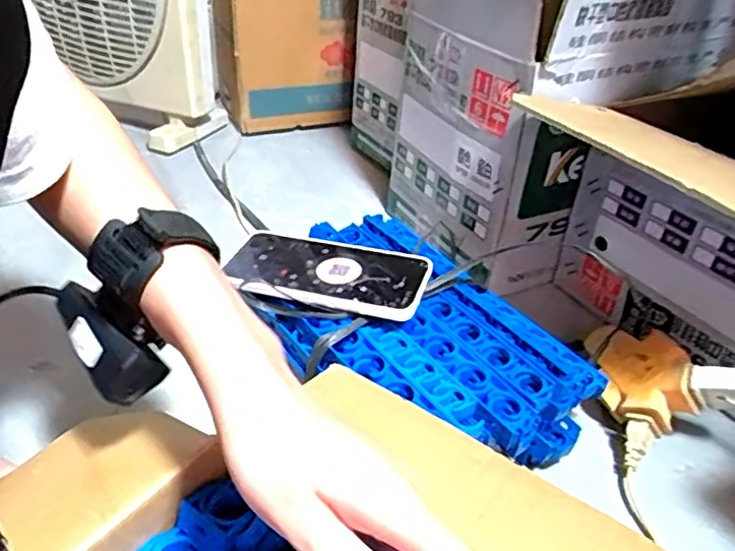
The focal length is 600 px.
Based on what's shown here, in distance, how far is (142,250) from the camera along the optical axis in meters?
0.27

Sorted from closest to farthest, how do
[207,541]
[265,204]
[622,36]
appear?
[207,541]
[622,36]
[265,204]

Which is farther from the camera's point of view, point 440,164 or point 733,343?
point 440,164

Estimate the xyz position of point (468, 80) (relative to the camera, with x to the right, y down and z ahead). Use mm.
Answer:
(91, -177, 556)

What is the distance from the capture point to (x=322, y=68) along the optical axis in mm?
931

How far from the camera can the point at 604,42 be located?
1.667 ft

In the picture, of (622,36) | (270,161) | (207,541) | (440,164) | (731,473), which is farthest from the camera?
(270,161)

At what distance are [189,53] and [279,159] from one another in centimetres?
19.0

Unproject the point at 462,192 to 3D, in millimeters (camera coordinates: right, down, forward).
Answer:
(94, -83, 610)

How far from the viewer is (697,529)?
16.80 inches

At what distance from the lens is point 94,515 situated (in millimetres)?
297

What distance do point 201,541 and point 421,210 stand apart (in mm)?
452

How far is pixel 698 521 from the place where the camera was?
0.43 m

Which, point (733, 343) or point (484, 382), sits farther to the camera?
point (733, 343)

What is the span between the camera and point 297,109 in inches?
37.60

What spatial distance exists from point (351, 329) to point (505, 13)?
0.942 ft

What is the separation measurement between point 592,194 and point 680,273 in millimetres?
113

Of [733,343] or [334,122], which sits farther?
[334,122]

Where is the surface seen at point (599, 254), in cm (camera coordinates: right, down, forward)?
(22.2, -2.0, 59.5)

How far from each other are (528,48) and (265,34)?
0.49 metres

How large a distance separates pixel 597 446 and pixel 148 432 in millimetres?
336

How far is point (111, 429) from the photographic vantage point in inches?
14.02

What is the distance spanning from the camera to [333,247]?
511mm
